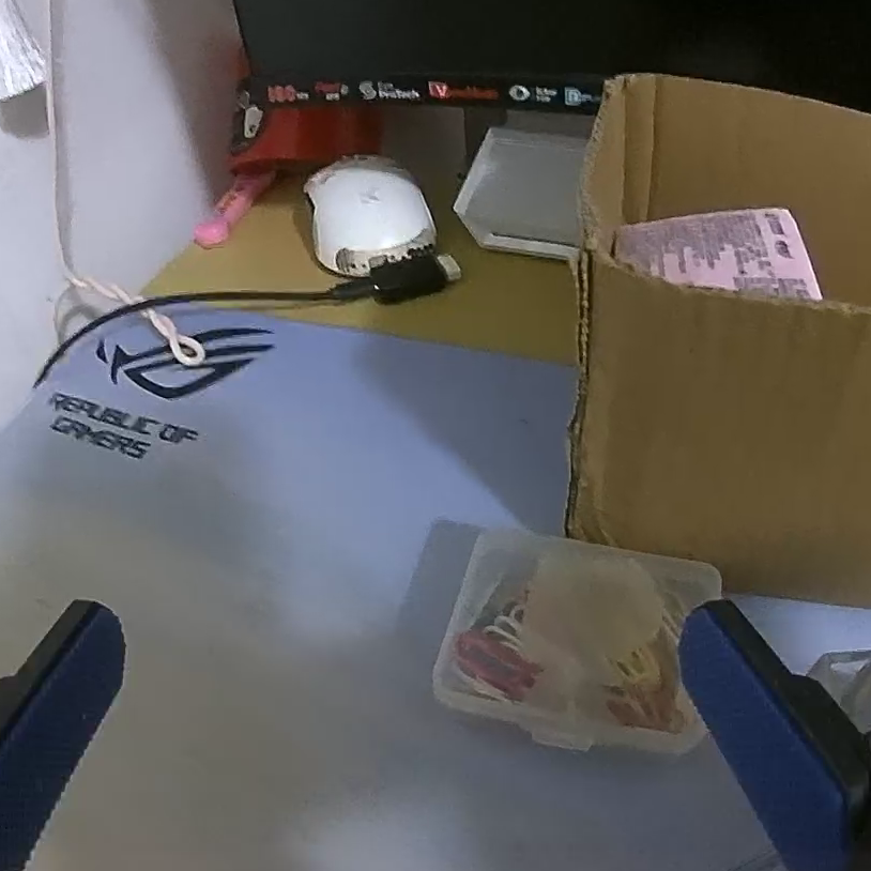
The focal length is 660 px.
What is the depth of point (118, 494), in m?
0.236
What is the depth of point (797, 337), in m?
0.111
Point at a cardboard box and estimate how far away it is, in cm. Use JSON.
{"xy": [819, 425], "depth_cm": 12.3}
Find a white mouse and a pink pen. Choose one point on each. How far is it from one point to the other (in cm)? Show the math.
White mouse: pixel (367, 203), depth ~ 32.6 cm
Pink pen: pixel (248, 188), depth ~ 41.3 cm
Offset in the image plane ~ 9.5 cm
Depth offset = 41.3 - 32.6 = 8.7 cm
Straight-line distance = sqrt(offset in the image plane**2 + depth offset**2) = sqrt(9.5**2 + 8.7**2) = 12.9 cm
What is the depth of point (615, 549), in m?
0.171
